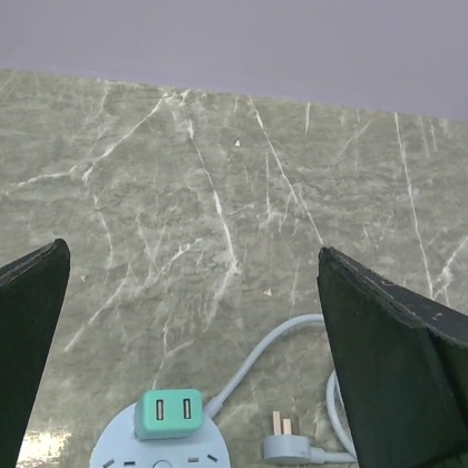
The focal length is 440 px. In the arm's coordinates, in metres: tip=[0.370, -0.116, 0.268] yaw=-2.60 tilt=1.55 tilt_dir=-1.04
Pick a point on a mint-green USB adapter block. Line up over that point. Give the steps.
Mint-green USB adapter block: at (167, 412)
Spot straight below the gripper: (122, 407)
Gap right in the picture ≈ 0.026 m
Gap up in the picture ≈ -0.011 m
Picture right, in the arm's axes = (cos(yaw), sin(yaw)) = (cos(-2.60), sin(-2.60)) = (-0.857, -0.516)
Picture up, in the arm's axes = (-sin(yaw), cos(yaw)) = (0.516, -0.857)
Move = gap right · picture right + gap up · picture up = 0.026 · (-0.857, -0.516) + (-0.011) · (0.516, -0.857) = (-0.028, -0.004) m
Target = tip + move = (0.370, -0.116) + (-0.028, -0.004) = (0.342, -0.120) m
Length of the move = √((-0.028)² + (-0.004)²) = 0.028 m
Lined up to begin with (within 0.02 m)? 0.028 ≥ 0.02, so no
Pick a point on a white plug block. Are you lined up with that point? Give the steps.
White plug block: at (117, 450)
Spot straight below the gripper: (122, 407)
Gap right in the picture ≈ 0.000 m
Gap up in the picture ≈ -0.028 m
Picture right, in the arm's axes = (cos(yaw), sin(yaw)) = (cos(-2.60), sin(-2.60)) = (-0.857, -0.516)
Picture up, in the arm's axes = (-sin(yaw), cos(yaw)) = (0.516, -0.857)
Move = gap right · picture right + gap up · picture up = 0.000 · (-0.857, -0.516) + (-0.028) · (0.516, -0.857) = (-0.014, 0.024) m
Target = tip + move = (0.370, -0.116) + (-0.014, 0.024) = (0.356, -0.092) m
Length of the move = √((-0.014)² + 0.024²) = 0.028 m
Lined up (within 0.02 m)? 0.028 ≥ 0.02, so no
